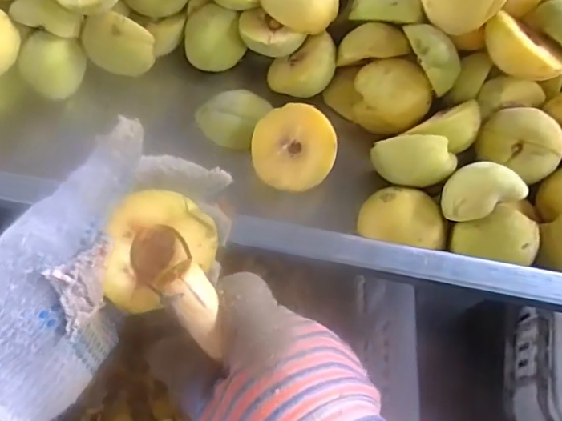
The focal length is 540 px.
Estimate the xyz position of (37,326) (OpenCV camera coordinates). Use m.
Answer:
(-0.096, 0.046, 0.208)

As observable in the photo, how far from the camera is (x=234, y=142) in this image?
434 millimetres

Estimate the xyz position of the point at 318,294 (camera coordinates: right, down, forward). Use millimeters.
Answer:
(49, 112, 740)

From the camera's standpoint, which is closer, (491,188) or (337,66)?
(491,188)

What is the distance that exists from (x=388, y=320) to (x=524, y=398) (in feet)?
0.621

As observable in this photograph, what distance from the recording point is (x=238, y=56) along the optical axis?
1.540 ft

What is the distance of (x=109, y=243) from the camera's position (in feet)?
0.730

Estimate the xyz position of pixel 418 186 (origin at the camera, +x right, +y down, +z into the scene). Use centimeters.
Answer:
(10.2, -1.8, 41.1)

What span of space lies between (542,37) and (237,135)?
0.251m

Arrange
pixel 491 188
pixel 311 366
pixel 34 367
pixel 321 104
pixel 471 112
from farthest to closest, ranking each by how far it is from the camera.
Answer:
pixel 321 104 > pixel 471 112 > pixel 491 188 > pixel 311 366 > pixel 34 367

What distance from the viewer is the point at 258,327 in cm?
24.2

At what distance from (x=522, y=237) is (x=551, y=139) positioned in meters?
0.078

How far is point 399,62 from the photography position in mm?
422

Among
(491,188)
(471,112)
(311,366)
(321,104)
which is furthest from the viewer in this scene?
(321,104)

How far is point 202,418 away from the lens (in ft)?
0.787

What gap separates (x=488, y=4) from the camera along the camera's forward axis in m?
0.388

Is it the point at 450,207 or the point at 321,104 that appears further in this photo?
the point at 321,104

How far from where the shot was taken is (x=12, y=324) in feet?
0.667

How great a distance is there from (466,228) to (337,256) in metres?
0.099

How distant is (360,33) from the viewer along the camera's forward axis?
0.430 metres

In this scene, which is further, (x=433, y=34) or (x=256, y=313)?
(x=433, y=34)

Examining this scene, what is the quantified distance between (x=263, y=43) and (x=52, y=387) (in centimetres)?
30.1

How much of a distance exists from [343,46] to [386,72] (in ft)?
0.143
